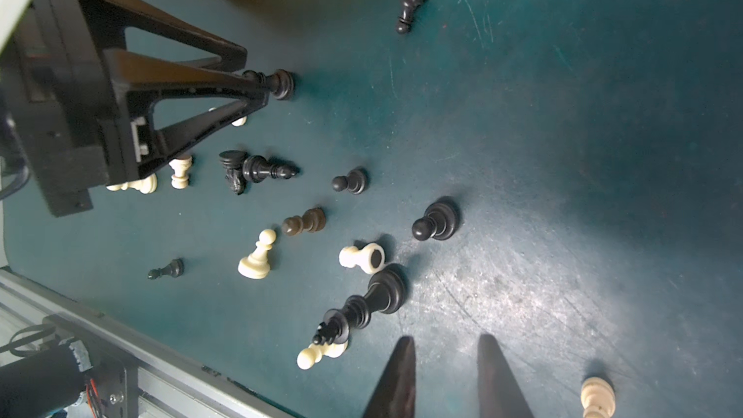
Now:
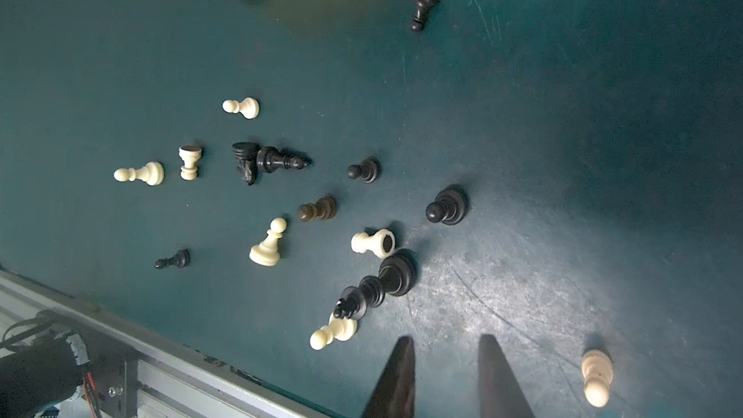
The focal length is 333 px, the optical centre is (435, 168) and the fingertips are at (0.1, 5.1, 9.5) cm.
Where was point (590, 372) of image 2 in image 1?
[590, 404]
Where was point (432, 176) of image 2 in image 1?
[421, 187]
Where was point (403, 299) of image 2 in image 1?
[394, 316]
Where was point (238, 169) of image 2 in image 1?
[226, 178]
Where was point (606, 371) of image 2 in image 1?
[607, 402]
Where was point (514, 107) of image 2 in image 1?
[507, 114]
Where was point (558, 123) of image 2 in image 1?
[555, 132]
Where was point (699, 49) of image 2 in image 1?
[711, 48]
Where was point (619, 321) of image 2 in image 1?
[622, 348]
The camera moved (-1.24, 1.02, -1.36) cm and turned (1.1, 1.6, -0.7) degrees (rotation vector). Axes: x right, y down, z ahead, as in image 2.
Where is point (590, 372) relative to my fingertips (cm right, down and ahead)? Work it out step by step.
Match in image 1: (590, 404)
Lens distortion: small
Without the rotation = (590, 404) rotated by (-1.1, -1.6, 0.7) degrees = (578, 413)
Parallax in y = 413 - 372 = 41 px
Pixels from centre = 413 - 168 = 245 px
Depth = (focal length * move down - pixels from centre * move ahead) / parallax = (333 * 1.02 - 245 * (-1.36)) / 41 = (339.66 - (-333.2)) / 41 = 672.86 / 41 = 16.4 cm
Right of the camera ~ 7.6 cm
Down from the camera ~ 9.4 cm
From the fingertips = (right, down, depth) - fingertips = (7.6, 9.4, 16.4) - (0.1, 5.1, 9.5) = (7.5, 4.3, 6.9) cm
Between the fingers? no
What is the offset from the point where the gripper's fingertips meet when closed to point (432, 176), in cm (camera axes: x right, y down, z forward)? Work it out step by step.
Match in image 1: (421, 187)
Lens distortion: small
Without the rotation = (421, 187) rotated by (-1.1, -1.6, 0.7) degrees = (411, 193)
Parallax in x = 411 - 432 = -21 px
Pixels from centre = 411 - 435 = -24 px
Depth = (focal length * move right - pixels from centre * move ahead) / parallax = (333 * (-1.24) - (-24) * (-1.36)) / (-21) = (-412.92 - 32.64) / (-21) = -445.56 / (-21) = 21.2 cm
Right of the camera = (x - centre x) * depth / focal length = (432 - 435) * 21.2 / 333 = -0.2 cm
Down from the camera = (y - centre y) * depth / focal length = (176 - 168) * 21.2 / 333 = 0.5 cm
From the fingertips = (right, down, depth) - fingertips = (-0.2, 0.5, 21.2) - (0.1, 5.1, 9.5) = (-0.3, -4.6, 11.7) cm
Between the fingers? no
